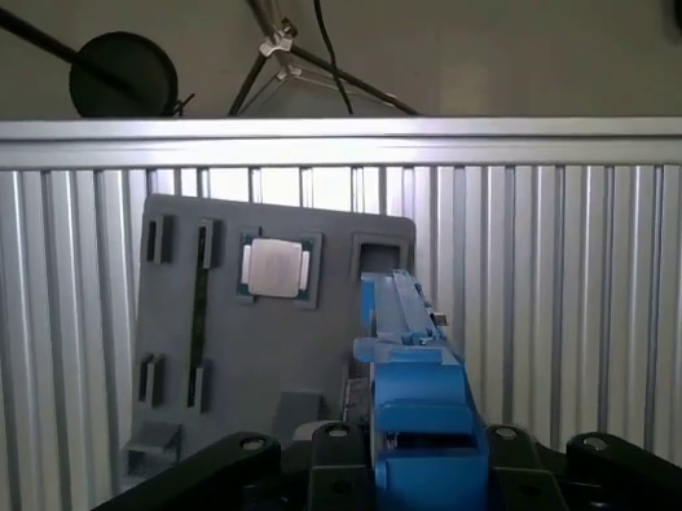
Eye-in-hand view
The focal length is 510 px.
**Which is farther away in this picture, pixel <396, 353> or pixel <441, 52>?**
Pixel <441, 52> is the more distant one.

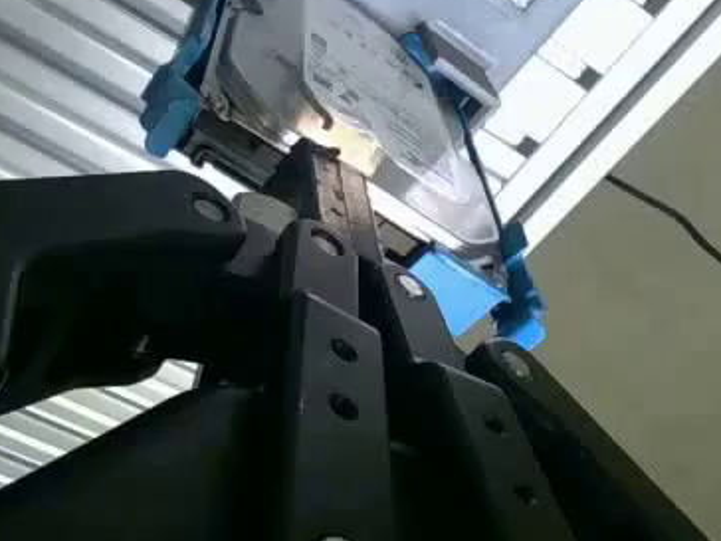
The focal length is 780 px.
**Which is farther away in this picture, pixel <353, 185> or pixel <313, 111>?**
Pixel <313, 111> is the more distant one.

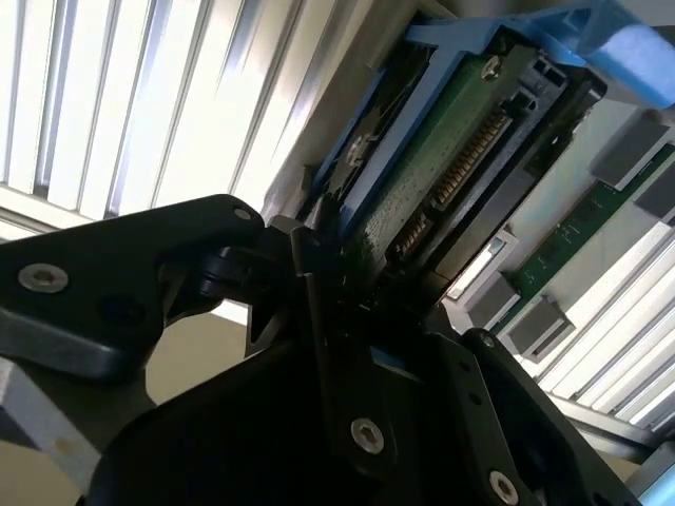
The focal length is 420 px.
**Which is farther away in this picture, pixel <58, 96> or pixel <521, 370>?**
Pixel <58, 96> is the more distant one.

